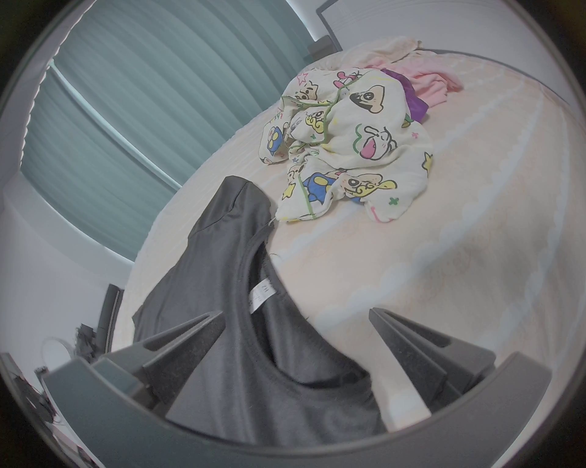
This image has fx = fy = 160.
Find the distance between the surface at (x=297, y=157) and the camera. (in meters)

0.220

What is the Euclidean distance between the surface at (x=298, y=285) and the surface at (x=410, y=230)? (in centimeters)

10.7

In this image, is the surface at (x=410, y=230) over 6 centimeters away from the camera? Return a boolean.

True

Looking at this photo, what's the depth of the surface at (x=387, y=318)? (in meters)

0.071

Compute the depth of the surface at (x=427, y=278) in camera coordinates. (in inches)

3.4

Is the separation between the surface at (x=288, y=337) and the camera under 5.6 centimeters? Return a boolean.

False

